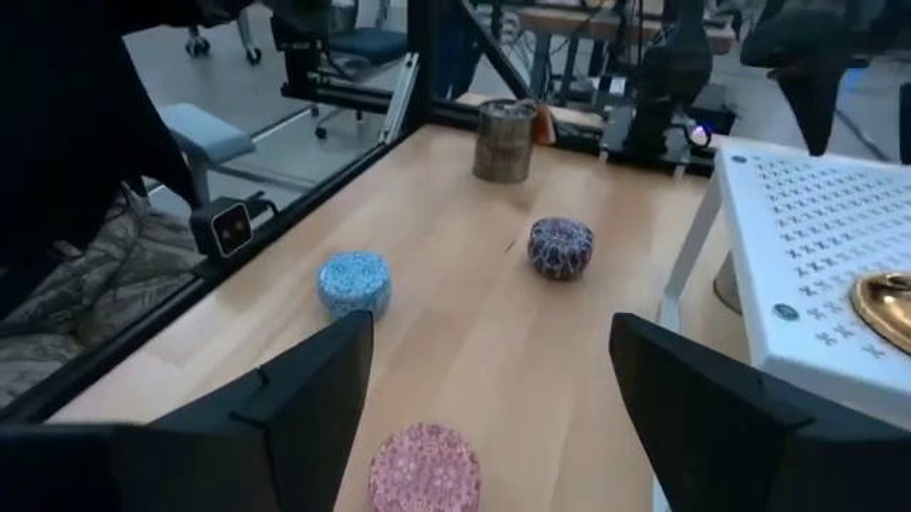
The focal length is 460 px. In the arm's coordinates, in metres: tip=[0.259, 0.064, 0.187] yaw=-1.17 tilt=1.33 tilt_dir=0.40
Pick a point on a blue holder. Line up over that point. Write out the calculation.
Blue holder: pixel (352, 278)
Where the gripper would land: below the image
Offset right in the image ≈ -0.090 m
Offset up in the image ≈ 0.219 m
Image right, in the arm's axes = (cos(yaw), sin(yaw)) = (cos(-1.17), sin(-1.17)) = (0.390, -0.921)
Image up, in the arm's axes = (-sin(yaw), cos(yaw)) = (0.921, 0.390)
Move = offset right · image right + offset up · image up = -0.090 · (0.390, -0.921) + 0.219 · (0.921, 0.390) = (0.167, 0.168) m
New position = tip + move = (0.259, 0.064) + (0.167, 0.168) = (0.426, 0.232) m
Length of the move = √(0.167² + 0.168²) = 0.237 m
Already lined up (within 0.02 m)? 0.237 ≥ 0.02, so no
